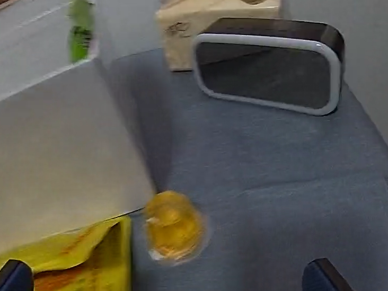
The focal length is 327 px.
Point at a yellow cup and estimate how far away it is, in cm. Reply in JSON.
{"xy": [173, 225], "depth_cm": 19.2}
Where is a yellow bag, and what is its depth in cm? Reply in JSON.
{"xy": [75, 279], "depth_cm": 18.8}
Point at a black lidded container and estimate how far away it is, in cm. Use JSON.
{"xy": [269, 74], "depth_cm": 25.6}
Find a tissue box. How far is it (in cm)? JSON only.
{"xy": [217, 15], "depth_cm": 29.6}
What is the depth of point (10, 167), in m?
0.190
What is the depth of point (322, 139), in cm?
23.7
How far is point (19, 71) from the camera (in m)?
0.342
